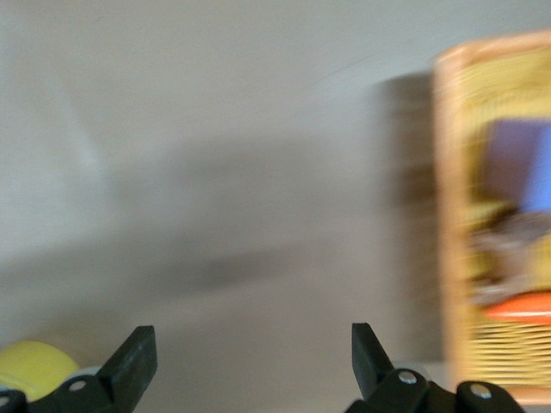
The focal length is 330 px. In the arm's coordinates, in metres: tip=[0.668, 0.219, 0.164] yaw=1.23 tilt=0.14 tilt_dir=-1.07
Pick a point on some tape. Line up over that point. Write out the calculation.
Tape: pixel (34, 366)
Where the gripper would land: (279, 234)
Offset right in the picture ≈ -0.234 m
Offset up in the picture ≈ -0.121 m
Picture right, in the arm's axes = (cos(yaw), sin(yaw)) = (cos(1.23), sin(1.23)) = (0.334, 0.942)
Picture up, in the arm's axes = (-sin(yaw), cos(yaw)) = (-0.942, 0.334)
Move = offset right · picture right + offset up · picture up = -0.234 · (0.334, 0.942) + (-0.121) · (-0.942, 0.334) = (0.036, -0.261) m
Target = tip + move = (0.668, 0.219) + (0.036, -0.261) = (0.704, -0.042) m
Length of the move = √(0.036² + (-0.261)²) = 0.263 m
Lined up to begin with (within 0.02 m)? 0.263 ≥ 0.02, so no
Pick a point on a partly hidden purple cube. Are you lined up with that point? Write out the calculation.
Partly hidden purple cube: pixel (516, 164)
Where the gripper would land: (279, 234)
Offset right in the picture ≈ 0.181 m
Offset up in the picture ≈ 0.071 m
Picture right, in the arm's axes = (cos(yaw), sin(yaw)) = (cos(1.23), sin(1.23)) = (0.334, 0.942)
Picture up, in the arm's axes = (-sin(yaw), cos(yaw)) = (-0.942, 0.334)
Move = offset right · picture right + offset up · picture up = 0.181 · (0.334, 0.942) + 0.071 · (-0.942, 0.334) = (-0.006, 0.194) m
Target = tip + move = (0.668, 0.219) + (-0.006, 0.194) = (0.662, 0.413) m
Length of the move = √((-0.006)² + 0.194²) = 0.194 m
Lined up (within 0.02 m)? 0.194 ≥ 0.02, so no
